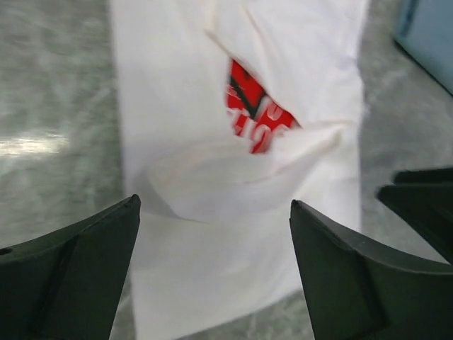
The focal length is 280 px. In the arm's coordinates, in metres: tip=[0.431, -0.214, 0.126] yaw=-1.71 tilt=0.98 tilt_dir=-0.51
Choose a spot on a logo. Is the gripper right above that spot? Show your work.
Logo: at (258, 120)
Spot straight below the gripper: (160, 191)
Offset right in the image: about 0.101 m
Offset up in the image: about 0.073 m
Image right, in the arm's axes = (cos(yaw), sin(yaw)) = (cos(-1.71), sin(-1.71)) = (-0.139, -0.990)
Image up, in the arm's axes = (-sin(yaw), cos(yaw)) = (0.990, -0.139)
Move = offset right * image right + offset up * image up = 0.101 * (-0.139, -0.990) + 0.073 * (0.990, -0.139) = (0.058, -0.110) m
Goal = tip + move = (0.431, -0.214) + (0.058, -0.110) = (0.489, -0.324) m
Length of the move = sqrt(0.058^2 + (-0.110)^2) = 0.124 m
Lined up (within 0.02 m)? 0.124 >= 0.02, so no
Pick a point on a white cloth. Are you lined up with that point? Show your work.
White cloth: at (214, 260)
Spot straight below the gripper: (160, 191)
Offset right in the image: about 0.056 m
Offset up in the image: about -0.070 m
Image right, in the arm's axes = (cos(yaw), sin(yaw)) = (cos(-1.71), sin(-1.71)) = (-0.139, -0.990)
Image up, in the arm's axes = (-sin(yaw), cos(yaw)) = (0.990, -0.139)
Move = offset right * image right + offset up * image up = 0.056 * (-0.139, -0.990) + (-0.070) * (0.990, -0.139) = (-0.077, -0.046) m
Goal = tip + move = (0.431, -0.214) + (-0.077, -0.046) = (0.354, -0.260) m
Length of the move = sqrt((-0.077)^2 + (-0.046)^2) = 0.090 m
Lined up (within 0.02 m)? 0.090 >= 0.02, so no
